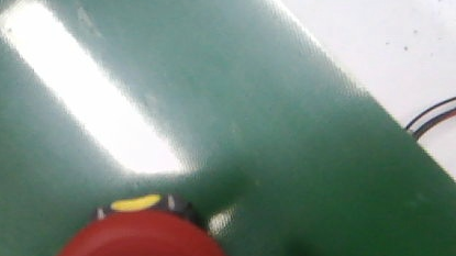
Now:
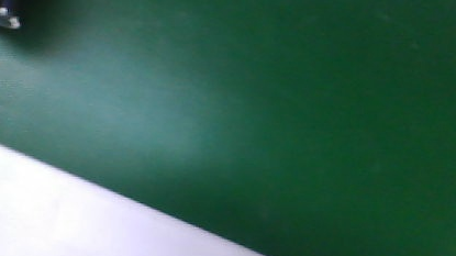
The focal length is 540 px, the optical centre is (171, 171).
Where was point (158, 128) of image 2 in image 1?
out of view
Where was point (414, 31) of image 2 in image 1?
out of view
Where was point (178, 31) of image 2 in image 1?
out of view
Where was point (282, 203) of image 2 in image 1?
out of view
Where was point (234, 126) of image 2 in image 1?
out of view
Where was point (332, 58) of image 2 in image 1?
out of view
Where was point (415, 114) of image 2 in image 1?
out of view
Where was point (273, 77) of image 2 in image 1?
out of view
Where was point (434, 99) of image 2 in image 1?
out of view
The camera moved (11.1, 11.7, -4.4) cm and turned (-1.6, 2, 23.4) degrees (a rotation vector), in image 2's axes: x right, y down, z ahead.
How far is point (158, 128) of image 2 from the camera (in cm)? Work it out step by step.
Same point in image 1: out of view, so can't triangulate
Estimated depth: about 21.8 cm
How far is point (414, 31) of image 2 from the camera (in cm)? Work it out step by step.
Same point in image 1: out of view, so can't triangulate
Estimated depth: about 22.2 cm
